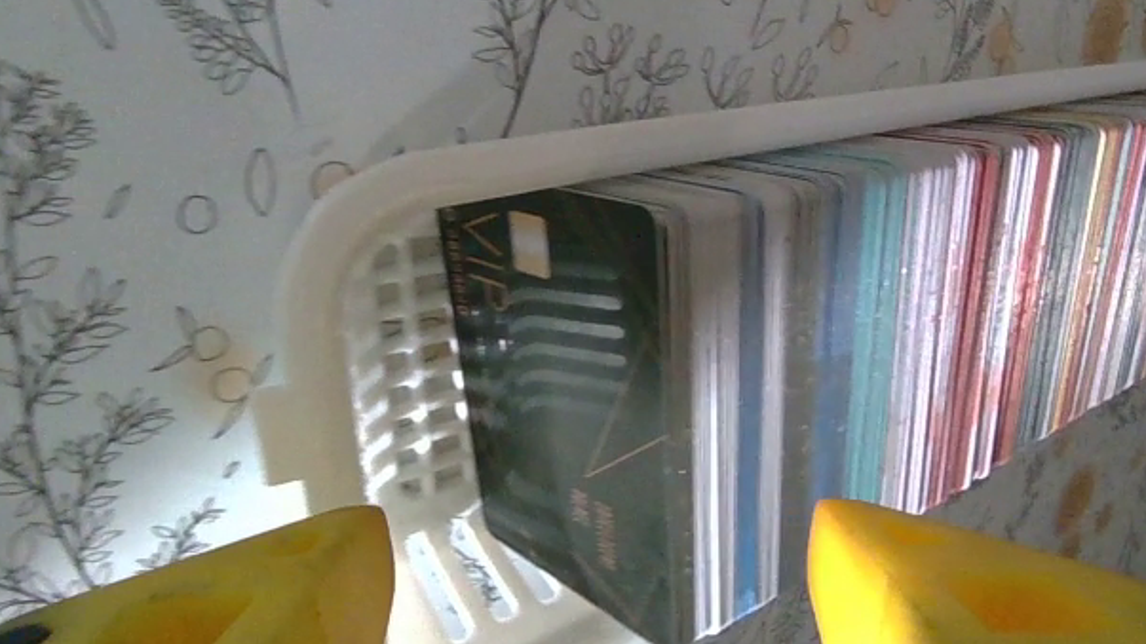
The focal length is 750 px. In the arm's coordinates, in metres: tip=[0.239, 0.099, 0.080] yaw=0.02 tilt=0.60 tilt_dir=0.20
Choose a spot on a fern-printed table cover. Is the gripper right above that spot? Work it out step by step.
Fern-printed table cover: at (248, 0)
Where the gripper would land: (405, 345)
Offset right in the image: about -0.019 m
Offset up in the image: about 0.064 m
Image right, in the arm's axes = (cos(yaw), sin(yaw)) = (cos(0.02), sin(0.02)) = (1.000, 0.020)
Image up, in the arm's axes = (-sin(yaw), cos(yaw)) = (-0.020, 1.000)
Move = offset right * image right + offset up * image up = -0.019 * (1.000, 0.020) + 0.064 * (-0.020, 1.000) = (-0.020, 0.064) m
Goal = tip + move = (0.239, 0.099) + (-0.020, 0.064) = (0.219, 0.163) m
Distance to move = sqrt((-0.020)^2 + 0.064^2) = 0.067 m
Lined up (within 0.02 m)? 0.067 >= 0.02, so no
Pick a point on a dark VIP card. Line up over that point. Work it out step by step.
Dark VIP card: at (555, 270)
Where the gripper would land: (405, 345)
Offset right in the image: about 0.014 m
Offset up in the image: about 0.023 m
Image right, in the arm's axes = (cos(yaw), sin(yaw)) = (cos(0.02), sin(0.02)) = (1.000, 0.020)
Image up, in the arm's axes = (-sin(yaw), cos(yaw)) = (-0.020, 1.000)
Move = offset right * image right + offset up * image up = 0.014 * (1.000, 0.020) + 0.023 * (-0.020, 1.000) = (0.014, 0.023) m
Goal = tip + move = (0.239, 0.099) + (0.014, 0.023) = (0.253, 0.122) m
Distance to move = sqrt(0.014^2 + 0.023^2) = 0.027 m
Lined up before the move (within 0.02 m)? 0.027 >= 0.02, so no
